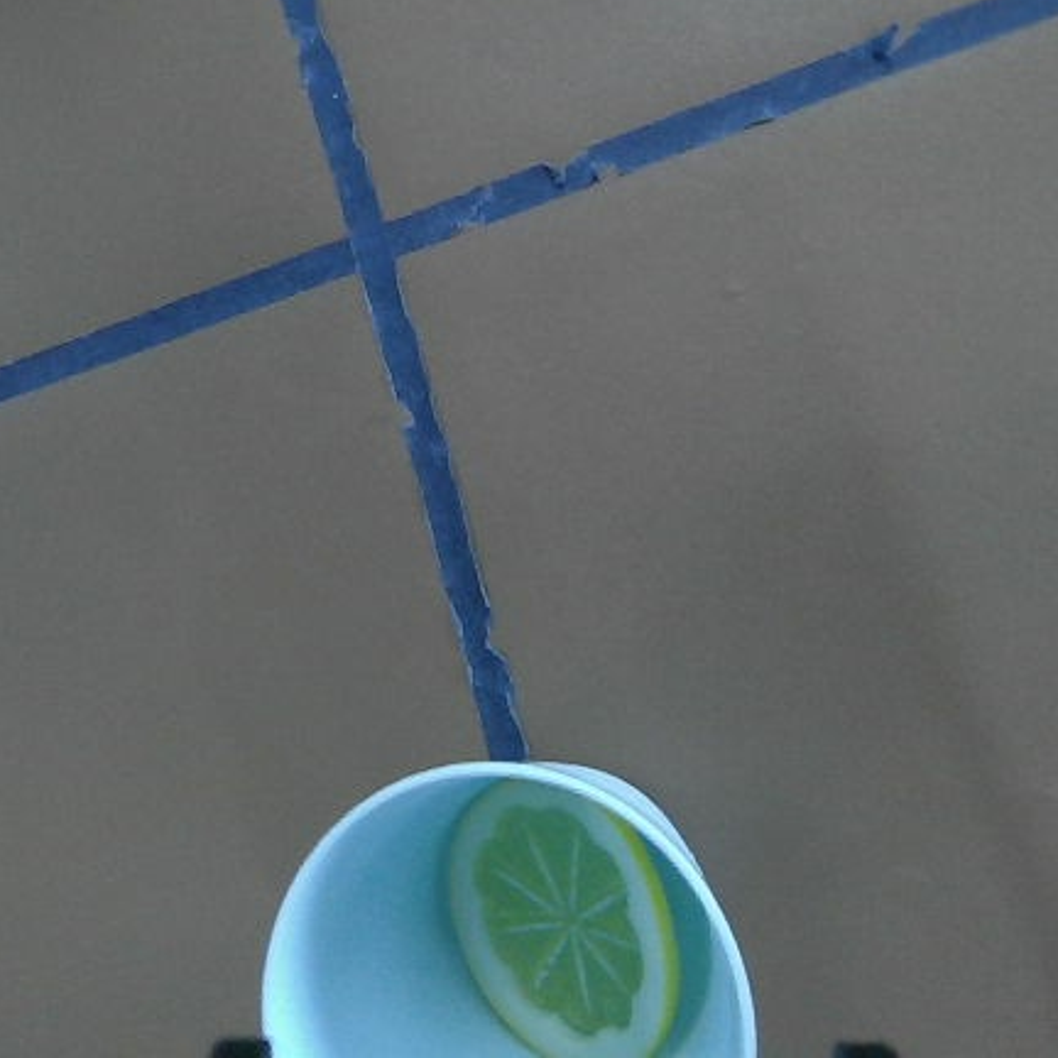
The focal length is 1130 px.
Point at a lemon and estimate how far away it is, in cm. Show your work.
Pixel: (562, 922)
Opposite edges: (451, 918), (669, 918)
Size in pixels = 669 − 451 = 218 px
Actual size ≈ 4.7 cm
Distance from the camera = focal length × actual size ÷ size in pixels = 1130 × 4.7 ÷ 218 = 24.4 cm
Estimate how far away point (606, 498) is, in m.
0.262
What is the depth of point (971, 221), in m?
0.251
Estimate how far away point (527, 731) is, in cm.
26.0
